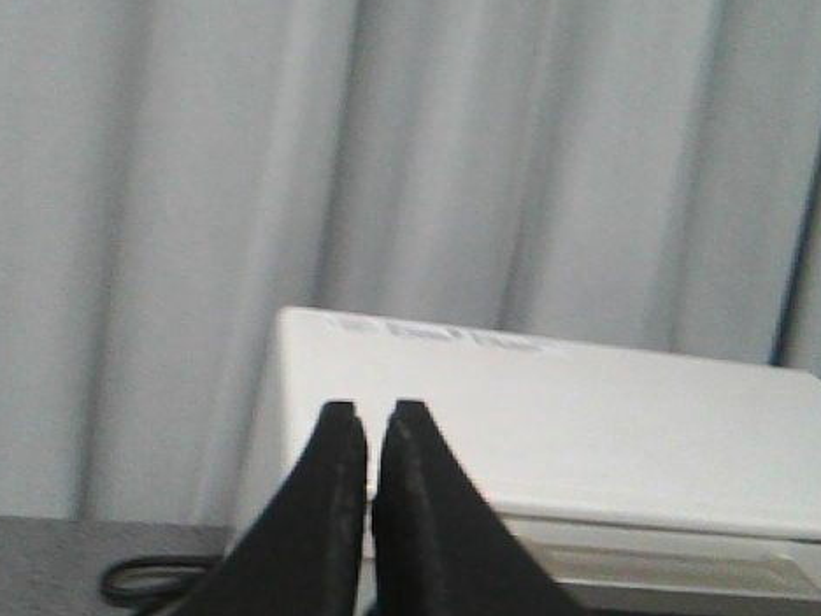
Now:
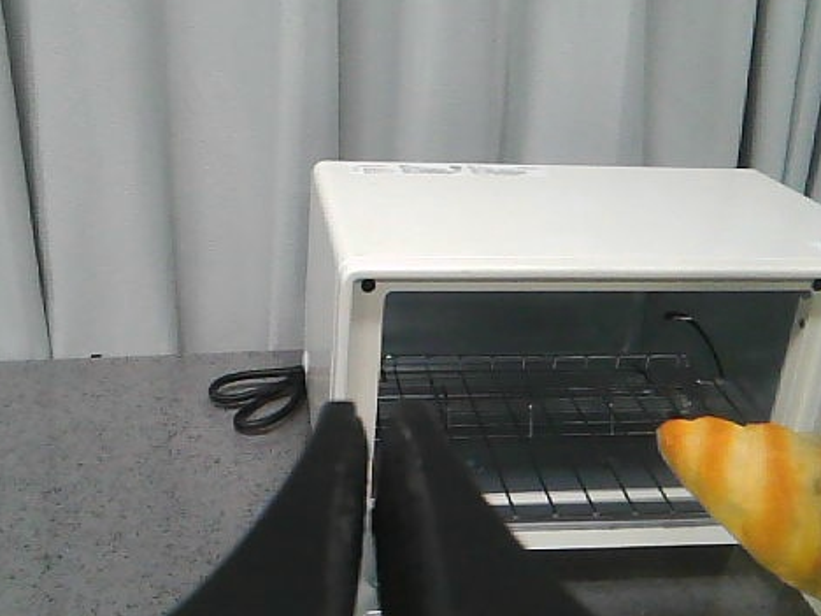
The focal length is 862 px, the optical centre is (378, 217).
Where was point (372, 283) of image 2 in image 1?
hidden
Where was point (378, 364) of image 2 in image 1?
hidden
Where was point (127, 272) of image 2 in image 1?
[28, 411]
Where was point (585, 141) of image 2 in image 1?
[603, 313]
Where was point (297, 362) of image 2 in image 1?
[219, 548]
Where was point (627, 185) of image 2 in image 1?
[662, 379]
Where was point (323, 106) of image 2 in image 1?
[300, 235]
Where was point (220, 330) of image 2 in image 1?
[135, 495]
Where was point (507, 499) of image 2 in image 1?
out of view
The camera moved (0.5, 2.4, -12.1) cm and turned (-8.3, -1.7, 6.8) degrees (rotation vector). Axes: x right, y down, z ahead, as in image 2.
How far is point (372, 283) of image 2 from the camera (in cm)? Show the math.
Same point in image 1: hidden, so can't triangulate
Depth by eye ≈ 46.7 cm
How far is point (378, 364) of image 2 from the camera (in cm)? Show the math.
Same point in image 1: hidden, so can't triangulate
Depth by eye ≈ 48.3 cm
